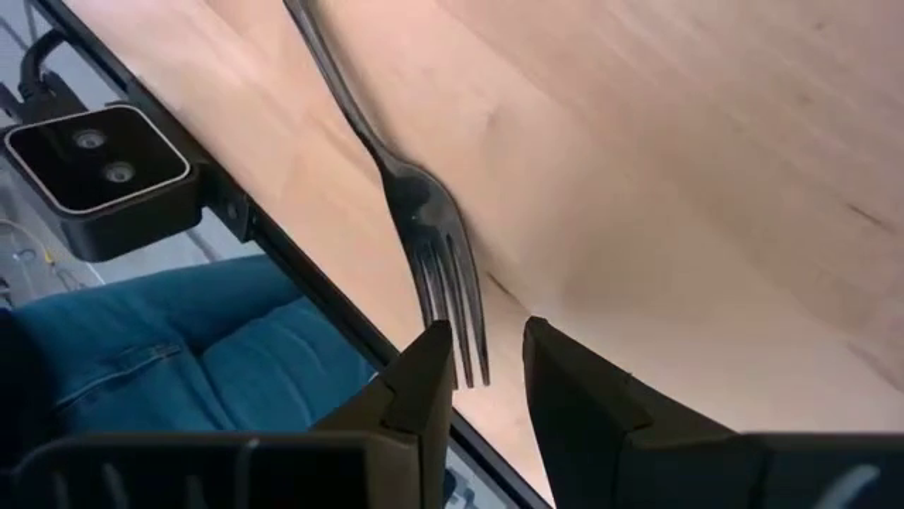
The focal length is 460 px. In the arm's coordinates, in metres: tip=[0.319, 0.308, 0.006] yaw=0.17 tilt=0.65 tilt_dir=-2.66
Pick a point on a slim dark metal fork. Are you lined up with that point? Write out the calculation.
Slim dark metal fork: at (410, 200)
Going straight down, the gripper lands at: (519, 307)
Offset right in the picture: about -0.033 m
Offset up in the picture: about 0.023 m
Picture right, in the arm's axes = (cos(yaw), sin(yaw)) = (cos(0.17), sin(0.17)) = (0.986, 0.169)
Picture up, in the arm's axes = (-sin(yaw), cos(yaw)) = (-0.169, 0.986)
Move = offset right * picture right + offset up * picture up = -0.033 * (0.986, 0.169) + 0.023 * (-0.169, 0.986) = (-0.036, 0.017) m
Target = tip + move = (0.319, 0.308) + (-0.036, 0.017) = (0.283, 0.325) m
Distance to move = sqrt((-0.036)^2 + 0.017^2) = 0.040 m
Lined up (within 0.02 m)? 0.040 >= 0.02, so no
